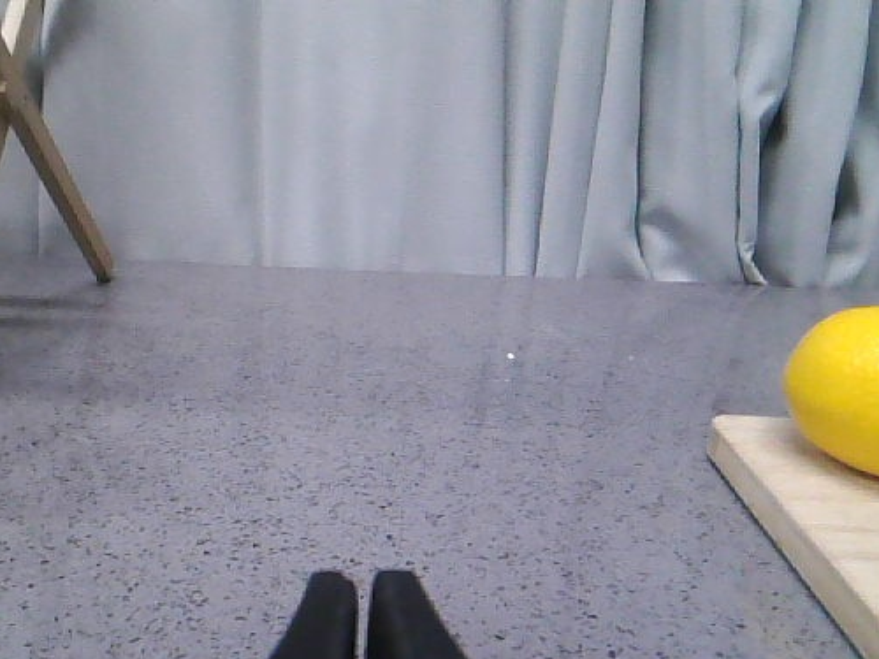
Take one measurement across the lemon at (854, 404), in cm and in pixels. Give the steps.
Real span: about 6.1 cm
Edges: (854, 308), (854, 468)
Span in pixels = 468 - 308 = 160 px
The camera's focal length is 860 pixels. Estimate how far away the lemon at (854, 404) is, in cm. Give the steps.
Distance = focal length * real span / span in pixels = 860 * 6.1 / 160 = 32.8 cm
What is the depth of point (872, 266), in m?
0.690
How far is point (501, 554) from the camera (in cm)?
31.1
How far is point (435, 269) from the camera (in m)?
0.709
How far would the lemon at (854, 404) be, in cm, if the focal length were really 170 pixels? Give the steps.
Distance = focal length * real span / span in pixels = 170 * 6.1 / 160 = 6.5 cm
